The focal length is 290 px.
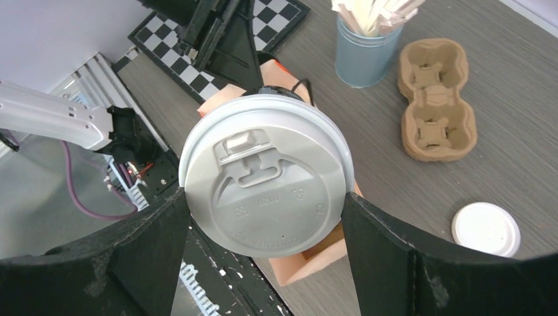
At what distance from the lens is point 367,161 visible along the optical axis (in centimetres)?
55.8

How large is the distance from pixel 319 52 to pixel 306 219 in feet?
1.83

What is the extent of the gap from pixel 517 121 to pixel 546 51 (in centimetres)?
15.1

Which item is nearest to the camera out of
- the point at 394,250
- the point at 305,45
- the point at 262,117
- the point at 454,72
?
the point at 394,250

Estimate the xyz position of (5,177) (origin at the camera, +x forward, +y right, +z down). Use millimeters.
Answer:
(688, -664, 48)

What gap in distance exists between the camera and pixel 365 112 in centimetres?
58.3

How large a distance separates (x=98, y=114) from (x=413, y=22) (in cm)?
63.0

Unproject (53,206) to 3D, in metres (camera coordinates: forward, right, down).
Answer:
(0.647, -0.511, 0.109)

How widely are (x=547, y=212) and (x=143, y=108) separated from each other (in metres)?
0.80

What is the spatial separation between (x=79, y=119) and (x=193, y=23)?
30.0cm

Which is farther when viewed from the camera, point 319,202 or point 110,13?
point 110,13

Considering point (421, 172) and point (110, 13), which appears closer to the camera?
point (421, 172)

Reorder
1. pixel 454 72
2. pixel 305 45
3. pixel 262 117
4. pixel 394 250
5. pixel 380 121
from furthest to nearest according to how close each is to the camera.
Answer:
pixel 305 45
pixel 380 121
pixel 454 72
pixel 262 117
pixel 394 250

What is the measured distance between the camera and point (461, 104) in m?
0.48

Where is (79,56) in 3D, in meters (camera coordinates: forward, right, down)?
(0.701, -0.487, -0.247)

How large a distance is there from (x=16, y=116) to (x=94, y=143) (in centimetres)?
11.4

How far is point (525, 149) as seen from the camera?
0.52 meters

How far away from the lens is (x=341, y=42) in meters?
0.50

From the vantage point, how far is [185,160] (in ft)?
0.44

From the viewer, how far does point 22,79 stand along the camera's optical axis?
657 mm

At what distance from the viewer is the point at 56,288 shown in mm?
53

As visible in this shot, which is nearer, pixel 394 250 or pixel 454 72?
pixel 394 250

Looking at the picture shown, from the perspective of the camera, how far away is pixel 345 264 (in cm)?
52.0
